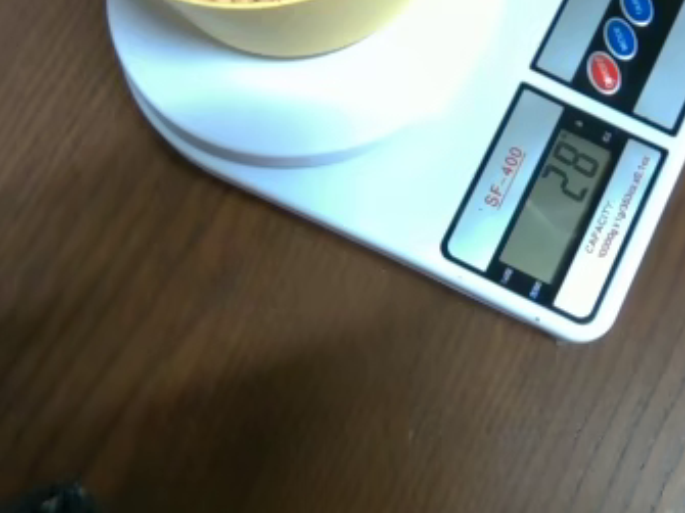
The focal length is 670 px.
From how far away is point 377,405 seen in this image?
22.9cm

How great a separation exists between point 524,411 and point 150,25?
18.5cm

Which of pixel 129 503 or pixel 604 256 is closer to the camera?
pixel 604 256

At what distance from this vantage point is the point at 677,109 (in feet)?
0.720

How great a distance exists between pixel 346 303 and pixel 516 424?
73mm

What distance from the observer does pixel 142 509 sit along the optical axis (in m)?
0.237

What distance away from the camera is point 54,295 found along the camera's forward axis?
0.870 ft

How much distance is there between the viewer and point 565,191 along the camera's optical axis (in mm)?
218

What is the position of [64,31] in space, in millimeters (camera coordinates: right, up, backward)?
(-116, 94, -296)

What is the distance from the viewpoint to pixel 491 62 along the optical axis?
23.0cm

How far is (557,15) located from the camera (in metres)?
0.231

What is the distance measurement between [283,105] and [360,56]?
3.0cm

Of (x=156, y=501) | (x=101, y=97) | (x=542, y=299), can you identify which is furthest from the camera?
(x=101, y=97)

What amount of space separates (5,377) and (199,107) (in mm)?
127

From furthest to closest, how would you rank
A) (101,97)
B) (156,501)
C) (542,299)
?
1. (101,97)
2. (156,501)
3. (542,299)

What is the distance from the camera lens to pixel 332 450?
0.749 ft

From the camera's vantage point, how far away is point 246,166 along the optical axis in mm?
238

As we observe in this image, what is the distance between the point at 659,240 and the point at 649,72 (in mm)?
59

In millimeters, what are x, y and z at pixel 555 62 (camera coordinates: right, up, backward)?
(74, 68, -227)

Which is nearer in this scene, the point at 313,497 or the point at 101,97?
the point at 313,497

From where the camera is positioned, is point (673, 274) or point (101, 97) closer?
point (673, 274)

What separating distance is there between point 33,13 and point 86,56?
0.114 feet

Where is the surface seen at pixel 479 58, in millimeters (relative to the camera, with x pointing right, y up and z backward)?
(48, 69, -229)
